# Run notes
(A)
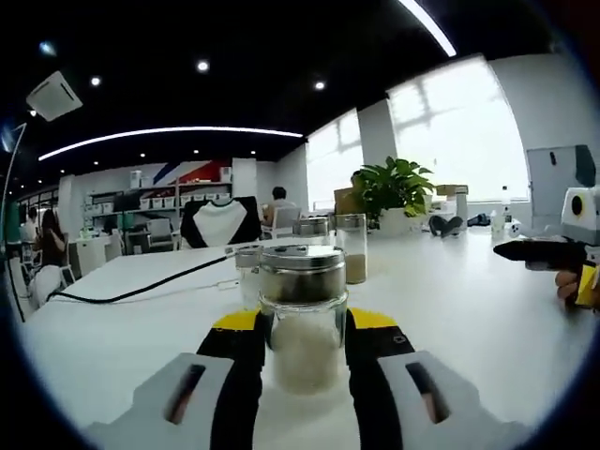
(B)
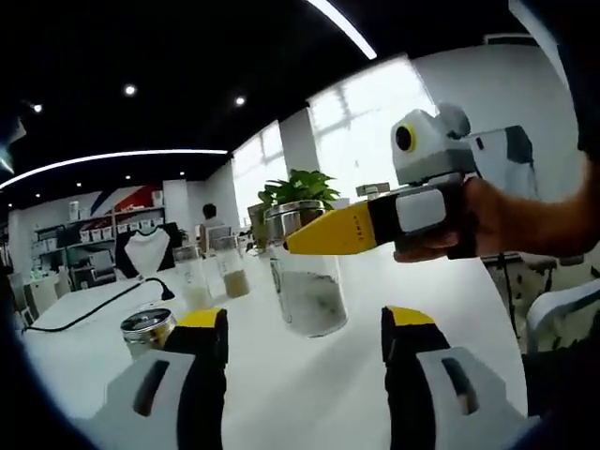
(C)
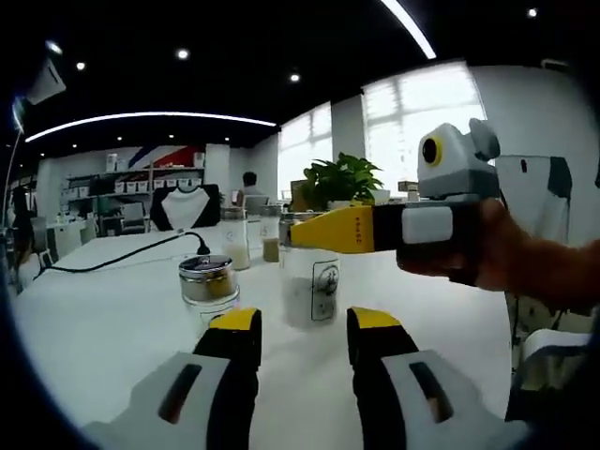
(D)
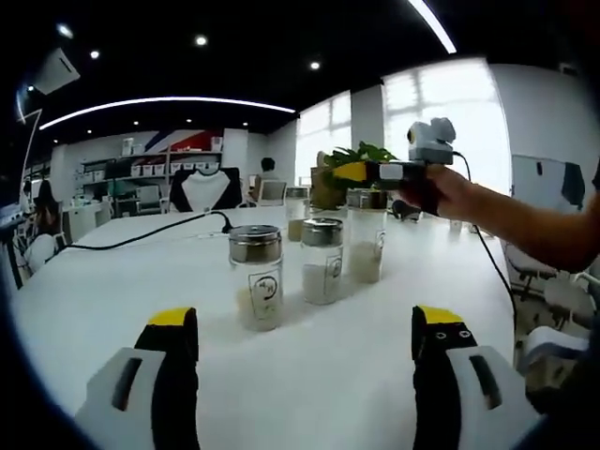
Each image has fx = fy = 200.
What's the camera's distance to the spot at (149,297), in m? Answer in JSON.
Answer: {"estimate_m": 0.17}
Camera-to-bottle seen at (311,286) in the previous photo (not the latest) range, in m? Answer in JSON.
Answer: {"estimate_m": 0.12}
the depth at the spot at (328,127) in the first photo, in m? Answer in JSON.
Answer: {"estimate_m": 3.63}
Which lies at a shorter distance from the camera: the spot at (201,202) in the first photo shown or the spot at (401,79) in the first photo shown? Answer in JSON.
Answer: {"estimate": "spot at (201,202) in the first photo shown"}
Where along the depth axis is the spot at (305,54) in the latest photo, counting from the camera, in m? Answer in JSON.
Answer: {"estimate_m": 2.17}
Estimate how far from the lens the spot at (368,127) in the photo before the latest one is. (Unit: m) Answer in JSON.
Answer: {"estimate_m": 2.49}
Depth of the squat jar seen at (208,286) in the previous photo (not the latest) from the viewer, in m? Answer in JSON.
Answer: {"estimate_m": 0.11}
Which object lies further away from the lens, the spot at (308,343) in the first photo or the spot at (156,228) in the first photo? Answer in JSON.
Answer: {"estimate": "spot at (156,228) in the first photo"}
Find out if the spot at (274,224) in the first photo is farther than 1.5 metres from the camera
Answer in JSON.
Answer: {"estimate": true}
